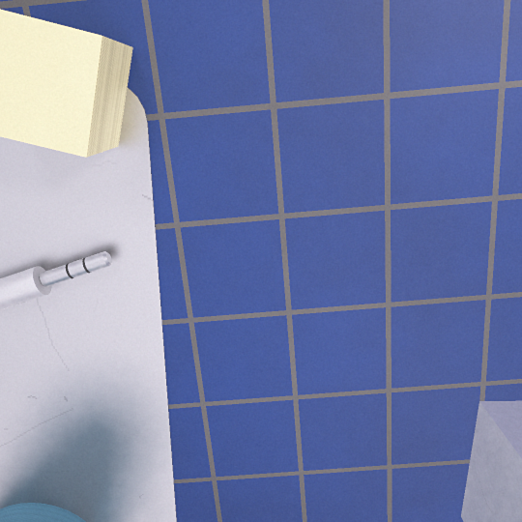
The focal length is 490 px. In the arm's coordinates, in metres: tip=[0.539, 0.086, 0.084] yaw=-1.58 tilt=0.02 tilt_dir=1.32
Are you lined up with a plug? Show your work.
Plug: pixel (31, 283)
Spot straight below the gripper: (235, 239)
Error right in the image ≈ -0.081 m
Error up in the image ≈ -0.014 m
Image right, in the arm's axes = (cos(yaw), sin(yaw)) = (cos(-1.58), sin(-1.58)) = (-0.009, -1.000)
Image up, in the arm's axes = (-sin(yaw), cos(yaw)) = (1.000, -0.009)
Move = error right * image right + error up * image up = -0.081 * (-0.009, -1.000) + (-0.014) * (1.000, -0.009) = (-0.013, 0.081) m
Target = tip + move = (0.539, 0.086) + (-0.013, 0.081) = (0.526, 0.167) m
Distance to move = sqrt((-0.013)^2 + 0.081^2) = 0.082 m
Lined up (within 0.02 m)? 0.082 >= 0.02, so no
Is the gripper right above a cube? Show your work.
Cube: pixel (47, 83)
Spot straight below the gripper: (235, 239)
Error right in the image ≈ -0.055 m
Error up in the image ≈ 0.061 m
Image right, in the arm's axes = (cos(yaw), sin(yaw)) = (cos(-1.58), sin(-1.58)) = (-0.009, -1.000)
Image up, in the arm's axes = (-sin(yaw), cos(yaw)) = (1.000, -0.009)
Move = error right * image right + error up * image up = -0.055 * (-0.009, -1.000) + 0.061 * (1.000, -0.009) = (0.061, 0.054) m
Target = tip + move = (0.539, 0.086) + (0.061, 0.054) = (0.600, 0.140) m
Distance to move = sqrt(0.061^2 + 0.054^2) = 0.081 m
Lined up (within 0.02 m)? 0.081 >= 0.02, so no
